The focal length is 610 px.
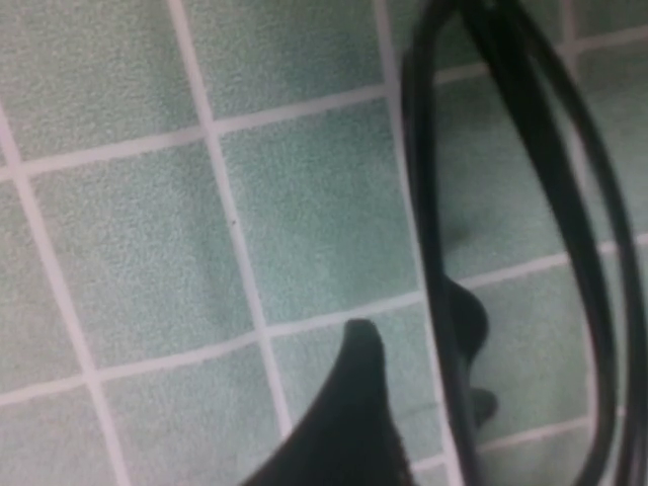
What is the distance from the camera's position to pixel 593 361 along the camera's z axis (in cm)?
15.6

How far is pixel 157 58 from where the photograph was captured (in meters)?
0.121

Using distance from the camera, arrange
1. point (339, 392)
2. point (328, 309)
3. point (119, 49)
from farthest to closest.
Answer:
point (328, 309)
point (119, 49)
point (339, 392)

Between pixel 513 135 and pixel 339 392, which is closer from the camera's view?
pixel 339 392

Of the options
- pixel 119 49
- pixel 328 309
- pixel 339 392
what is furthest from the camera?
pixel 328 309

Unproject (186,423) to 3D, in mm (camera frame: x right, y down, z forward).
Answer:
(-30, 41, 144)

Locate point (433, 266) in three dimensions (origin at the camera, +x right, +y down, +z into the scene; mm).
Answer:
(28, 4, 142)

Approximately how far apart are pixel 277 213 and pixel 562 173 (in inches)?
2.59

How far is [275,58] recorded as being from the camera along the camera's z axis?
124 millimetres

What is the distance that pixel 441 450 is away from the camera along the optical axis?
15.7 cm

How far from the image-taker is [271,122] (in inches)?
5.03

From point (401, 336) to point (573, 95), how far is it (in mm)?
67

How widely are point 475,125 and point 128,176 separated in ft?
0.247

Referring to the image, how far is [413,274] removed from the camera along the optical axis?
0.465 feet

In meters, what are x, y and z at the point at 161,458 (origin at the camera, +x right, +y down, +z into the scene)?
(-0.037, 0.050, 0.146)

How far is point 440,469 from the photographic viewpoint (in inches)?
6.25

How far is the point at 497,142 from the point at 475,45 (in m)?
0.022

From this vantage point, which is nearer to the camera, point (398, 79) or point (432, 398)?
point (398, 79)

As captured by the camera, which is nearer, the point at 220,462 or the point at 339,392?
the point at 339,392

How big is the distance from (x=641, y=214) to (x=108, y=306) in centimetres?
12.5

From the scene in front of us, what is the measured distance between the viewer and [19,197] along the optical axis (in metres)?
0.125

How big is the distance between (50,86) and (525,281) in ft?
0.370

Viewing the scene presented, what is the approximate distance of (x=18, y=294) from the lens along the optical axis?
13.0cm
